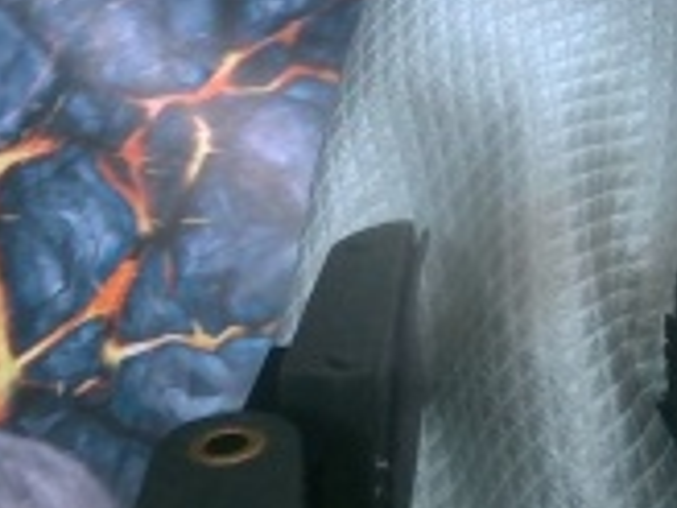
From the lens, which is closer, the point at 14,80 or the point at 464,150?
the point at 464,150

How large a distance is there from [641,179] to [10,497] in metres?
0.082

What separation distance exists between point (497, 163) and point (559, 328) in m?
0.019

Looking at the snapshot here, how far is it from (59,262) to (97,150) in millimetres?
17

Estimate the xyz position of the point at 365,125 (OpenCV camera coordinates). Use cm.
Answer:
(0.4, -1.5, 10.5)

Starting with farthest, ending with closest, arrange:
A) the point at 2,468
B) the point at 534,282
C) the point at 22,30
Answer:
1. the point at 22,30
2. the point at 2,468
3. the point at 534,282

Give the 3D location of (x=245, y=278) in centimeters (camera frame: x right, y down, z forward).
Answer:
(-1.2, 0.3, 12.0)

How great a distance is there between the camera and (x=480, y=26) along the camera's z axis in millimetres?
102

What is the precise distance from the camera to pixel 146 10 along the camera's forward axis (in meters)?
0.136

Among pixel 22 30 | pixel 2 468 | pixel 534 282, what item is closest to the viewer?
pixel 534 282

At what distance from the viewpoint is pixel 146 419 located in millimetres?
114

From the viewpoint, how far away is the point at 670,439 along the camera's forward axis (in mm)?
86

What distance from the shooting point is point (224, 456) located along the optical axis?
6.6 centimetres

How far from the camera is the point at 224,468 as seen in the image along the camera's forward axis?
0.064 m

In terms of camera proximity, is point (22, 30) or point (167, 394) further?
point (22, 30)

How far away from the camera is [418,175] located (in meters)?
0.100

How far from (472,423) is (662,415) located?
0.019 m

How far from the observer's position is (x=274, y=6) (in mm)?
136

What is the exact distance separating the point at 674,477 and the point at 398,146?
0.046 meters

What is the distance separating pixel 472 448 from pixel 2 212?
0.235ft

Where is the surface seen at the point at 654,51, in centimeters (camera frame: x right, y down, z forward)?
(3.6, -2.3, 9.7)

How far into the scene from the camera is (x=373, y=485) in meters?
0.068

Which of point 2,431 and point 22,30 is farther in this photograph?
point 22,30
